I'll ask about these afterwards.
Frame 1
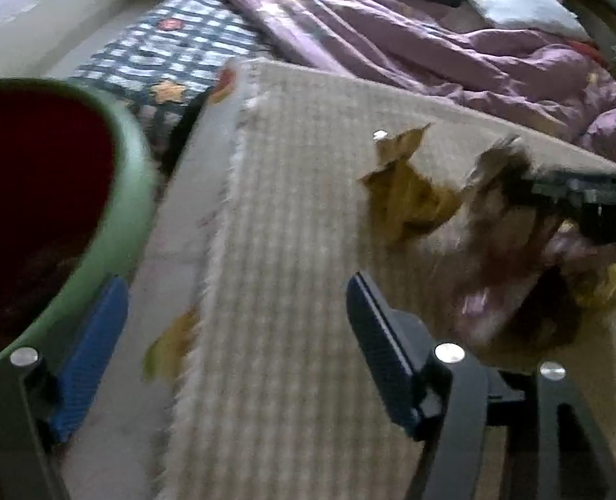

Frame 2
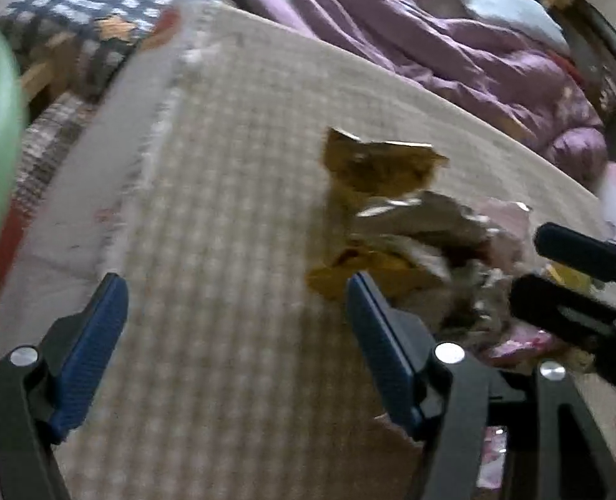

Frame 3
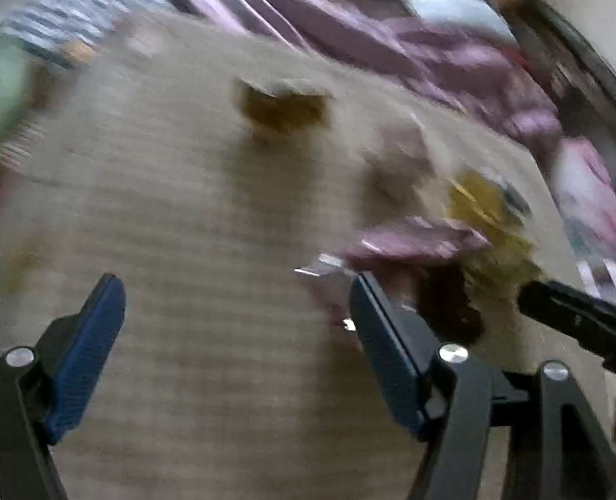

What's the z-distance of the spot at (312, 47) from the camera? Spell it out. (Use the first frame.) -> Thirty-eight inches
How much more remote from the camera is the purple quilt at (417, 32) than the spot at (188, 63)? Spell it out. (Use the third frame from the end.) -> Six inches
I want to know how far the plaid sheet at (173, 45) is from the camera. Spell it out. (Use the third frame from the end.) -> Thirty-five inches
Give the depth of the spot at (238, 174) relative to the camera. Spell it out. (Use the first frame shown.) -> Ten inches
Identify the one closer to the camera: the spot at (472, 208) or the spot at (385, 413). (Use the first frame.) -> The spot at (385, 413)
